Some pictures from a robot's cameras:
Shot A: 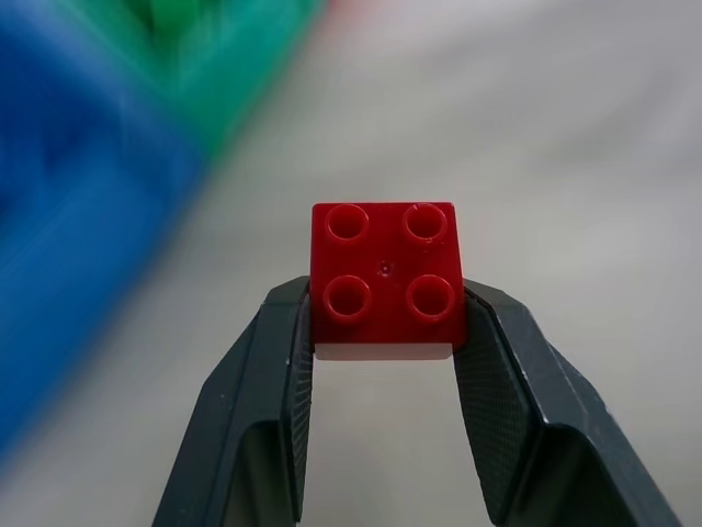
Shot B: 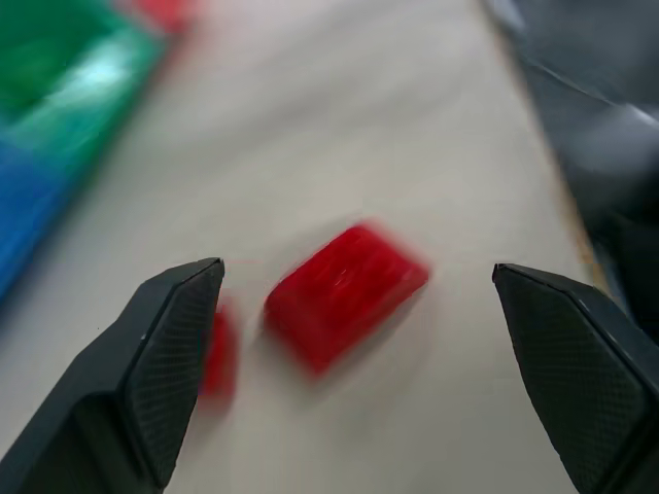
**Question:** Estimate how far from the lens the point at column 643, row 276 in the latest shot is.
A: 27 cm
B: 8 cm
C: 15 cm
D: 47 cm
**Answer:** C

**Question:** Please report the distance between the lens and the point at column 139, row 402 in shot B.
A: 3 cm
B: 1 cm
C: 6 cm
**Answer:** C

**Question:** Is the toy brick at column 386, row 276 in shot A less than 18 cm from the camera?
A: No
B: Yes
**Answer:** B

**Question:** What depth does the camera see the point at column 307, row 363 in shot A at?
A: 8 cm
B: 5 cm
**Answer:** A

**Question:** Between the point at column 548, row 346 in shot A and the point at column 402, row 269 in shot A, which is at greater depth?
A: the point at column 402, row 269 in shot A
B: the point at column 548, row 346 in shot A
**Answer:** A

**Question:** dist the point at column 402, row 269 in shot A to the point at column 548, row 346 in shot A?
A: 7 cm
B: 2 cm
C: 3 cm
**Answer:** C

